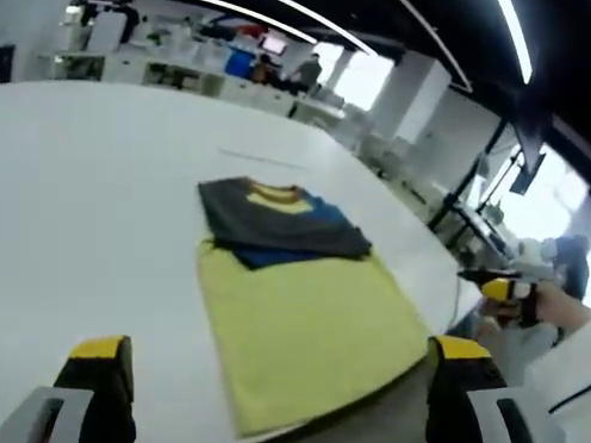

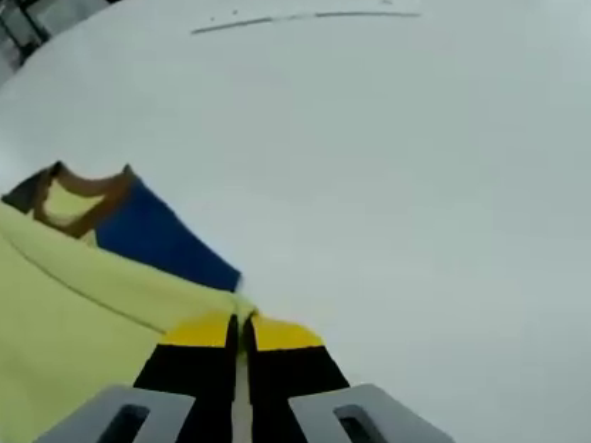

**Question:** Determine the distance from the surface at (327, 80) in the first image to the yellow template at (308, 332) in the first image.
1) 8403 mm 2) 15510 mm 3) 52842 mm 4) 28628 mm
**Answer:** 1

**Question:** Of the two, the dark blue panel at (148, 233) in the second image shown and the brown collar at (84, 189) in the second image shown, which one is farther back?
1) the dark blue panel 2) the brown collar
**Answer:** 2

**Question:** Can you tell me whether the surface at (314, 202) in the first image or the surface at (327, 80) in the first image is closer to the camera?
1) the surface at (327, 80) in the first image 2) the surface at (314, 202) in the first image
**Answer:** 2

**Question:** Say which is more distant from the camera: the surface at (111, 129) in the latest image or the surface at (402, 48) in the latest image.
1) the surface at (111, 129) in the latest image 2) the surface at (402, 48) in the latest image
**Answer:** 1

